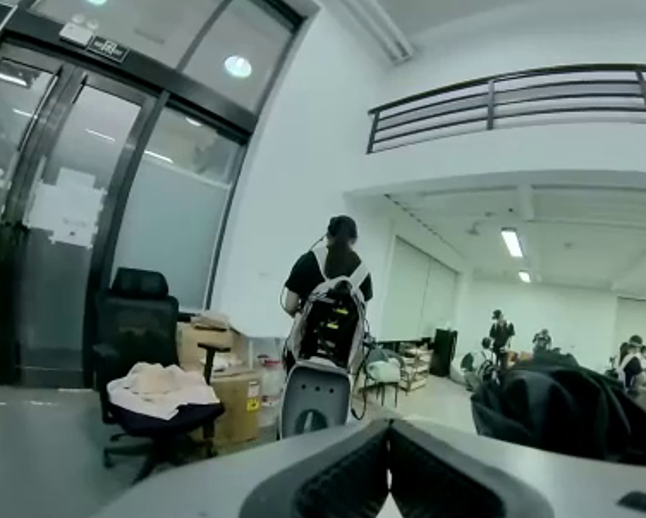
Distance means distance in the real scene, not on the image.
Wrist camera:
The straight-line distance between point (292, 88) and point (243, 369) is 2.65 m.
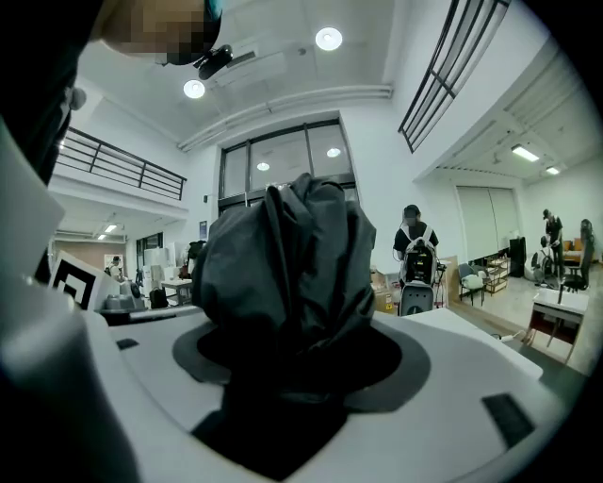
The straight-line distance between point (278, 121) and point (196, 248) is 3.64 m.
